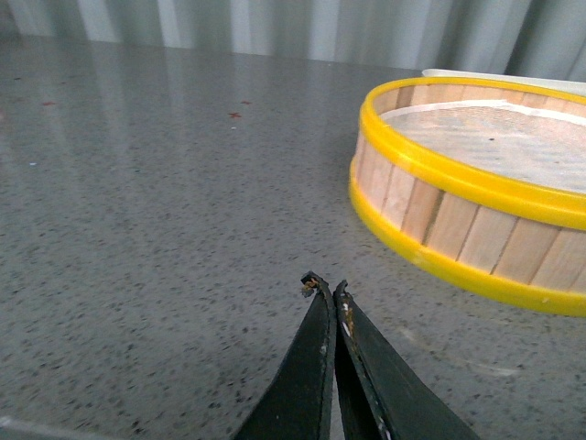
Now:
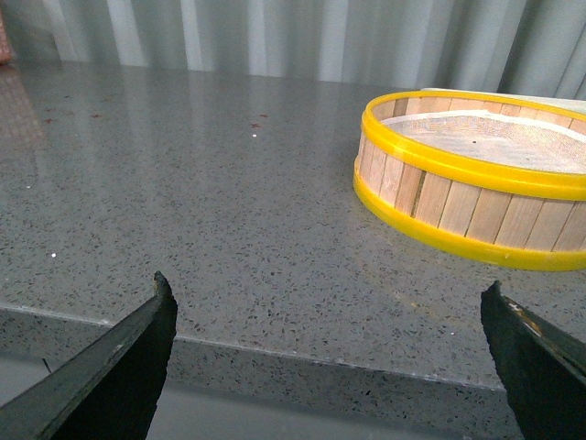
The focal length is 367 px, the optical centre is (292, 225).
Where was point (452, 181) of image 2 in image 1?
[480, 206]
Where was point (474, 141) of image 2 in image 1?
[491, 138]
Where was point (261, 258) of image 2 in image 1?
[231, 305]
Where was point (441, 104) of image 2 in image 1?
[452, 93]
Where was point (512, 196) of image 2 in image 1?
[560, 230]
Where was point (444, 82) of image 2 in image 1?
[448, 60]
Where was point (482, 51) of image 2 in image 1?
[490, 27]
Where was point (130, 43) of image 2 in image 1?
[97, 15]
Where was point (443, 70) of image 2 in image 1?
[447, 48]
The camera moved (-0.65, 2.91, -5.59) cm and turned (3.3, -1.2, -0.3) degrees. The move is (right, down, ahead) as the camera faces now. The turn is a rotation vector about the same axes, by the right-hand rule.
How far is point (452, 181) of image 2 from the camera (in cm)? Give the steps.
In image 1: (480, 206)
Lens distortion: small
With the camera's turn undone = (480, 206) rotated by (-3.3, 1.2, 0.3) degrees = (490, 228)
Disparity in y = 228 - 181 = 47 px
Pixels from centre = 228 - 225 = 3 px
Depth = (focal length · move down - pixels from centre · move ahead) / disparity = (367 · 2.91 - 3 · (-5.59)) / 47 = (1067.97 - (-16.77)) / 47 = 1084.74 / 47 = 23.1 cm
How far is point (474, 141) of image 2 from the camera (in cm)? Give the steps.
In image 1: (491, 138)
Lens distortion: small
With the camera's turn undone = (491, 138) rotated by (-3.3, 1.2, 0.3) degrees = (499, 160)
Disparity in x = 499 - 474 = 25 px
Pixels from centre = 499 - 292 = 207 px
Depth = (focal length · move right - pixels from centre · move ahead) / disparity = (367 · (-0.65) - 207 · (-5.59)) / 25 = (-238.55 - (-1157.13)) / 25 = 918.58 / 25 = 36.7 cm
